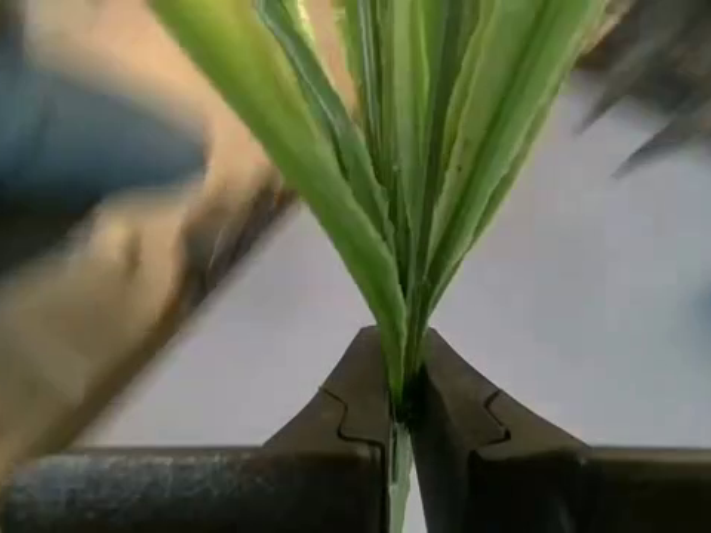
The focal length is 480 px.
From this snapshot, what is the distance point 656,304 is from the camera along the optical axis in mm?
367

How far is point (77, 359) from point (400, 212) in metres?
0.249

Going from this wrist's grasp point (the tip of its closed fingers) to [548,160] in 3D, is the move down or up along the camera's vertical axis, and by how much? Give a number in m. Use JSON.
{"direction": "up", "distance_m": 0.115}

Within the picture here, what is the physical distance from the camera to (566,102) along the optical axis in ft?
1.606

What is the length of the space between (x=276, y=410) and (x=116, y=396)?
0.276 ft

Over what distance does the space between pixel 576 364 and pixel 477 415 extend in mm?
292

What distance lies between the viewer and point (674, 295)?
1.232 feet

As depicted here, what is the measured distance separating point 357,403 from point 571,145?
453mm

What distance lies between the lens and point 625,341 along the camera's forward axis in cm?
34.2

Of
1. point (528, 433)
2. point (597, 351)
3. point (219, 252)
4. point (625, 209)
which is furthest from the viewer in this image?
point (625, 209)

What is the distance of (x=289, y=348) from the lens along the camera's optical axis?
0.285m

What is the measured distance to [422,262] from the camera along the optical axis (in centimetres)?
8.5

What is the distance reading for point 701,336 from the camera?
14.08 inches

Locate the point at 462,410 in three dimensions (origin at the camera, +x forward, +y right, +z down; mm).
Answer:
(67, 15, 20)

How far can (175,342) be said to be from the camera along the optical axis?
0.890ft

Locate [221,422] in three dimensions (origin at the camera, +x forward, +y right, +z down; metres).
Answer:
(0.253, -0.072, 0.083)

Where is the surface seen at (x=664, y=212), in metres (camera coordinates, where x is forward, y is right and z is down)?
(0.427, 0.277, -0.048)

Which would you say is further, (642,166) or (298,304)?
(642,166)

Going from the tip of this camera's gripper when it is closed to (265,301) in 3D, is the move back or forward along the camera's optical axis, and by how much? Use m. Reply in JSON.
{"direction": "forward", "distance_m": 0.189}

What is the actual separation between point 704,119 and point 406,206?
26.2 cm

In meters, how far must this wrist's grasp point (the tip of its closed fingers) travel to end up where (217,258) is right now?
0.201

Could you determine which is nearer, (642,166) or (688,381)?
(688,381)

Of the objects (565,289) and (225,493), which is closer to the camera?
(225,493)

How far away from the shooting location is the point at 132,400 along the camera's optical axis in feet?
0.818

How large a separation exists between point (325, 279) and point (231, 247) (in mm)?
64

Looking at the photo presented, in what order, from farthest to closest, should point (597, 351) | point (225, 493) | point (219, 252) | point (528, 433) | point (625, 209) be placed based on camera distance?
point (625, 209) > point (597, 351) > point (219, 252) > point (528, 433) > point (225, 493)

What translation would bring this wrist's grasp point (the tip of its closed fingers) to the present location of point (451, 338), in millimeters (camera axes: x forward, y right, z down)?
(204, 53, 28)
